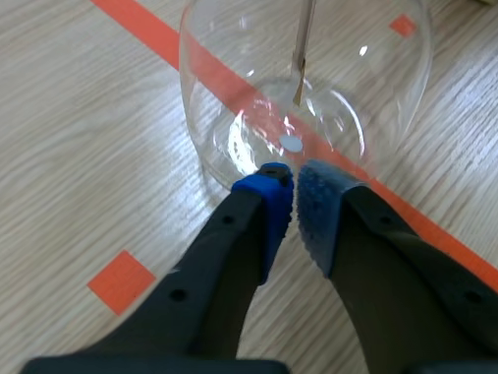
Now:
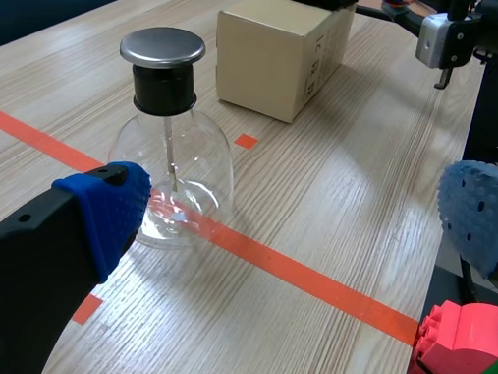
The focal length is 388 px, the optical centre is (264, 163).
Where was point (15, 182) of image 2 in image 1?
[51, 47]
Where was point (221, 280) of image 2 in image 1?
hidden
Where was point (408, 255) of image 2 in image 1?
out of view
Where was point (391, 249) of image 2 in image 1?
out of view
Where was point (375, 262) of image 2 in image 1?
out of view
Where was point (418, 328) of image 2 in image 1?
out of view
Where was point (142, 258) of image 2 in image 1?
hidden
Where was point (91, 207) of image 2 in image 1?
on the gripper
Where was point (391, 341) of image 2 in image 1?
out of view
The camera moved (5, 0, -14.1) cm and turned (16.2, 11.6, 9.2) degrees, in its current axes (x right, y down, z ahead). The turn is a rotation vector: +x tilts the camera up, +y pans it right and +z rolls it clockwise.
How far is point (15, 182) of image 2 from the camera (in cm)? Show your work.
Match in image 1: (51, 47)
Lens distortion: small
Without the rotation = (51, 47) rotated by (-16.2, -11.6, -9.2) degrees = (-65, 197)
Disparity in x = -65 - 15 = -80 px
Pixels from centre = -65 - 264 = -329 px
Depth = (focal length * move right - pixels from centre * move ahead) / disparity = (388 * 5 - (-329) * (-14.1)) / (-80) = (1940 - 4638.9) / (-80) = -2698.9 / (-80) = 33.7 cm
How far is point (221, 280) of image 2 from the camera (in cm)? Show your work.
Match in image 1: hidden, so can't triangulate
Depth ~ 28.5 cm
